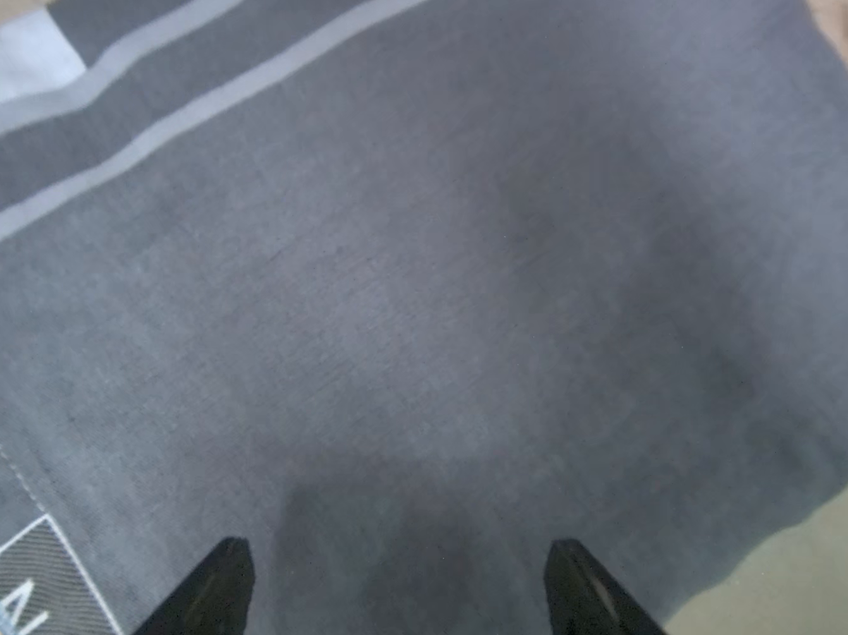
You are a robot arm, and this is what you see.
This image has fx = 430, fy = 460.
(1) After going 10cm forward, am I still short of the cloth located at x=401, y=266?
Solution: No
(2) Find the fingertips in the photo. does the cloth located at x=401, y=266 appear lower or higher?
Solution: Higher
